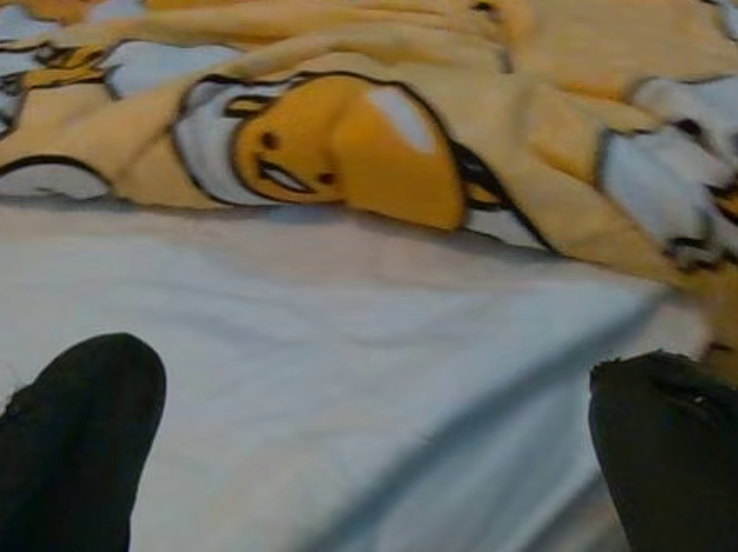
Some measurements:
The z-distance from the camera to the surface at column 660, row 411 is 8 centimetres.
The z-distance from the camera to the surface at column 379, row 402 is 31 centimetres.
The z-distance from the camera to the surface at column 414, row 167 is 35 centimetres.
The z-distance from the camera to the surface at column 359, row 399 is 31 centimetres.
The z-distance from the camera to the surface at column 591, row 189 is 35 centimetres.
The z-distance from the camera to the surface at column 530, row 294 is 35 centimetres.
